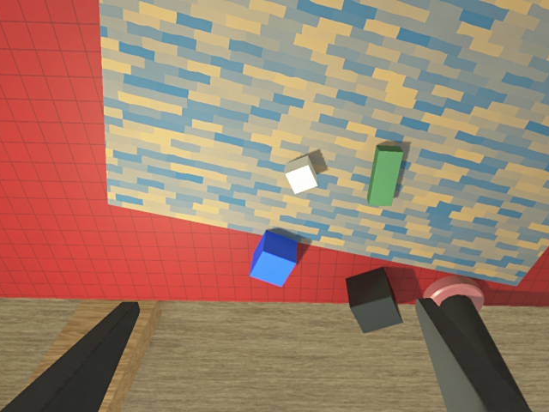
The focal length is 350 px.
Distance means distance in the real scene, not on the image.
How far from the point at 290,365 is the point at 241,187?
182.3cm

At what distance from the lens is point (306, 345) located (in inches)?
75.32

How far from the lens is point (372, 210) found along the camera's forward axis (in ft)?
1.53

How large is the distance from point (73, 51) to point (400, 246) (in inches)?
18.29

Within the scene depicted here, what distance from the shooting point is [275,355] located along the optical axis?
77.73 inches

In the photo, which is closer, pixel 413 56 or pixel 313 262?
pixel 413 56

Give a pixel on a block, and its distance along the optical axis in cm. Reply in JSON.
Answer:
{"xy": [274, 258], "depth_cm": 45.9}

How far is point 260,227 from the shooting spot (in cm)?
49.3

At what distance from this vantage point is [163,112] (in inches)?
16.30

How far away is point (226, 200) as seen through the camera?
1.549 ft

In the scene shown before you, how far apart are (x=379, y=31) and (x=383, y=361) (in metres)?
2.00

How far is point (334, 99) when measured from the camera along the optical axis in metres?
0.39

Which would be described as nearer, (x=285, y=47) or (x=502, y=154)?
(x=285, y=47)

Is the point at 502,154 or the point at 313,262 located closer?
the point at 502,154

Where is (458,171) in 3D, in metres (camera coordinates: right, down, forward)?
(0.234, -0.044, 0.427)

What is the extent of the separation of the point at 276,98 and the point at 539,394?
2685 millimetres

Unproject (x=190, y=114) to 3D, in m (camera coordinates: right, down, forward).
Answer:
(-0.096, -0.105, 0.413)

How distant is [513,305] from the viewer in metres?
0.55
